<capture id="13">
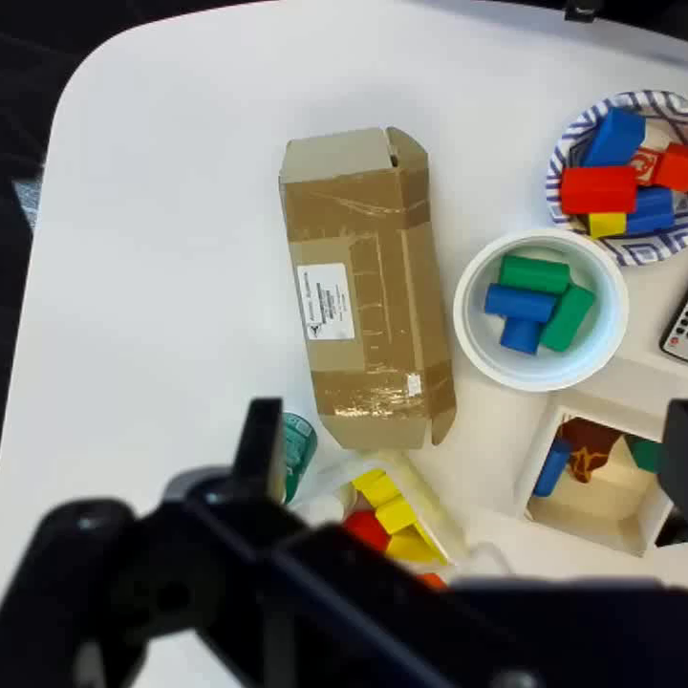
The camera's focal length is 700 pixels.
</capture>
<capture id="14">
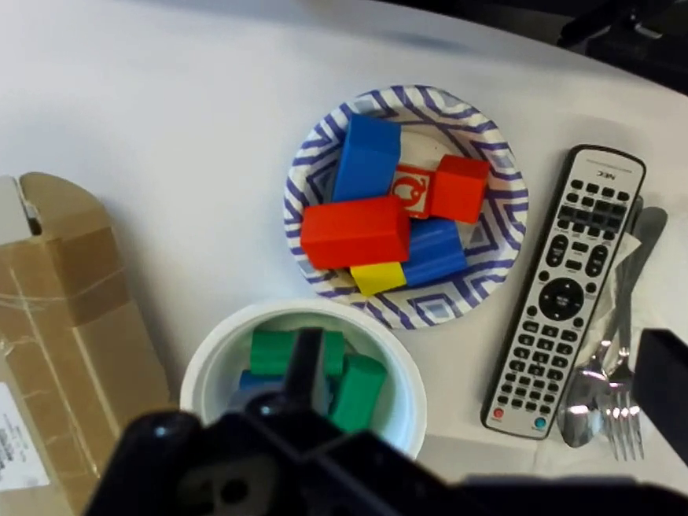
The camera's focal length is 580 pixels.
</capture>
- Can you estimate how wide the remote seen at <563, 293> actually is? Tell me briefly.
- 5 cm or so.
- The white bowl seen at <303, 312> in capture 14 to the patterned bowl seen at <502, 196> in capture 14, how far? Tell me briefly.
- About 15 cm apart.
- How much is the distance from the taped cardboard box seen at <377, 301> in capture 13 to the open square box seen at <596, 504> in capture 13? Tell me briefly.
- approx 32 cm
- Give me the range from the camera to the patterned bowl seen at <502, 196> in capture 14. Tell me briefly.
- 36 cm.
